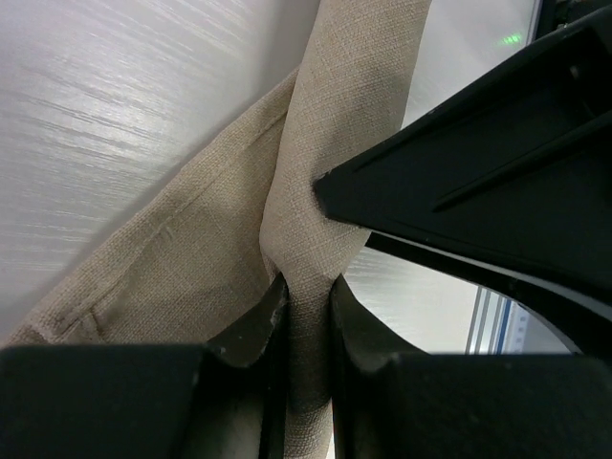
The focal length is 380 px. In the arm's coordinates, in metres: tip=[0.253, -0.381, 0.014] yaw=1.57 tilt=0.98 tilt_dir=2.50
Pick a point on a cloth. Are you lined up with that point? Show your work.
Cloth: at (236, 220)
Where the gripper would land if lowered straight down: (292, 273)
Error right in the picture ~ -0.027 m
Error up in the picture ~ 0.025 m
Picture right, in the arm's axes = (cos(yaw), sin(yaw)) = (cos(1.57), sin(1.57)) = (0.001, 1.000)
Picture up, in the arm's axes = (-sin(yaw), cos(yaw)) = (-1.000, 0.001)
Move = error right * picture right + error up * picture up = -0.027 * (0.001, 1.000) + 0.025 * (-1.000, 0.001) = (-0.025, -0.027) m
Goal = tip + move = (0.253, -0.381) + (-0.025, -0.027) = (0.228, -0.408) m
Length of the move = sqrt((-0.025)**2 + (-0.027)**2) = 0.037 m
Lined up (within 0.02 m)? 0.037 >= 0.02, so no
